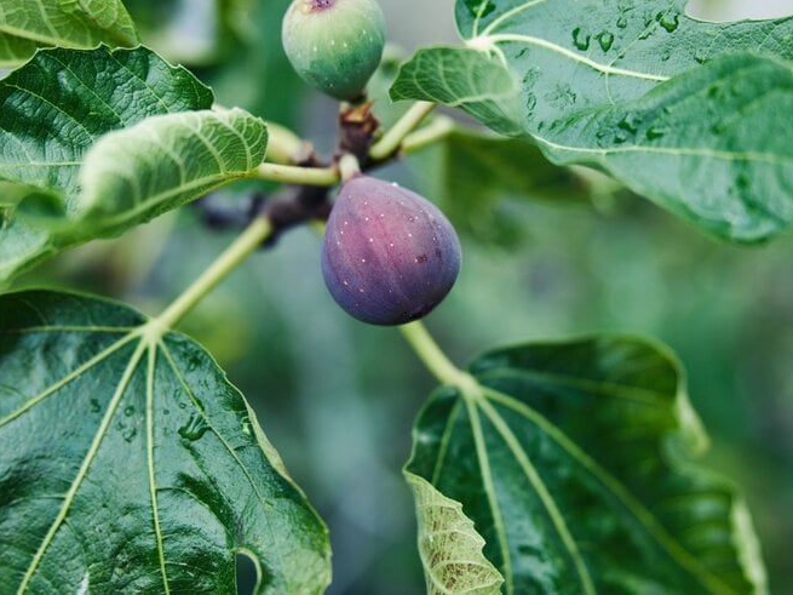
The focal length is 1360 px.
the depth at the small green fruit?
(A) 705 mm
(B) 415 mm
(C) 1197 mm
B
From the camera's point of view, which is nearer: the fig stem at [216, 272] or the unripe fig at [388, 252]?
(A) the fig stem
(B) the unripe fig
B
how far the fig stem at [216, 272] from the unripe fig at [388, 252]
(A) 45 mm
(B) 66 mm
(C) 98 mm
C
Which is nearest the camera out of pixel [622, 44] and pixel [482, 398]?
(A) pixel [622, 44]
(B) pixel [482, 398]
A
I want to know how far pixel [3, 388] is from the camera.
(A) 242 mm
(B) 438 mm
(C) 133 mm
B
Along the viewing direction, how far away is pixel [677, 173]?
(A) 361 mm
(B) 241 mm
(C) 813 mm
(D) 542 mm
A
